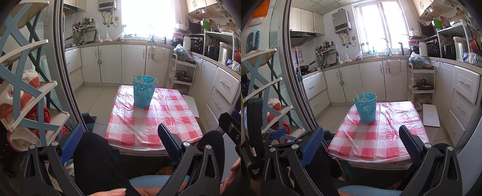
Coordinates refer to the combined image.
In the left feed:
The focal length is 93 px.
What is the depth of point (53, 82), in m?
0.278
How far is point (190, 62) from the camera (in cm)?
88.8
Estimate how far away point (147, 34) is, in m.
1.482
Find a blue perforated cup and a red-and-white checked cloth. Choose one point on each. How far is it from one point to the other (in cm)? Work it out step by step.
Blue perforated cup: at (144, 91), depth ~ 45.3 cm
Red-and-white checked cloth: at (155, 120), depth ~ 43.9 cm
Offset across the image ~ 16.1 cm
Depth offset = 45.3 - 43.9 = 1.4 cm
Total distance = sqrt(offset across the image**2 + depth offset**2) = sqrt(16.1**2 + 1.4**2) = 16.2 cm
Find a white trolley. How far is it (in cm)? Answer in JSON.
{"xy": [180, 75], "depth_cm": 107.2}
